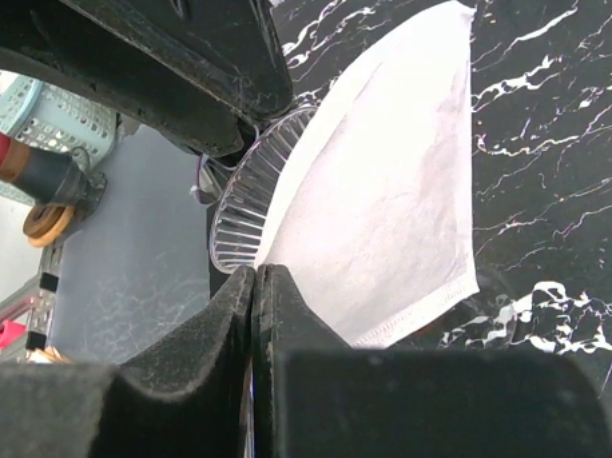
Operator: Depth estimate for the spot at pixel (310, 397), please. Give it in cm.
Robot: Roughly 3.3 centimetres.
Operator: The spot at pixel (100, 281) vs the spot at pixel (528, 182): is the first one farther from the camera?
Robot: Yep.
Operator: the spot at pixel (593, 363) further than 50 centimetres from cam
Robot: Nope.
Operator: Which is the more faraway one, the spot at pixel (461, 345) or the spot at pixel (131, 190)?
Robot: The spot at pixel (131, 190).
